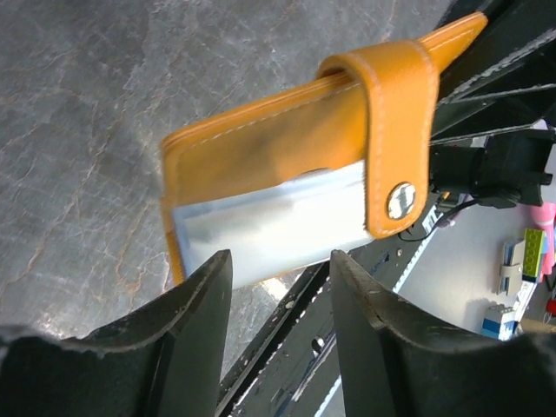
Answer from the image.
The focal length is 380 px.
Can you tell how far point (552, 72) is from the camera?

Estimated at 13.8 cm.

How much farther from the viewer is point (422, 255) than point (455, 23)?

43.2 cm, approximately.

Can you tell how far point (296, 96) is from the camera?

Maybe 8.4 cm.

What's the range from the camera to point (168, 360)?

Looks like 6.6 cm.

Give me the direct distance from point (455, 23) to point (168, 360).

That's roughly 11.9 cm.

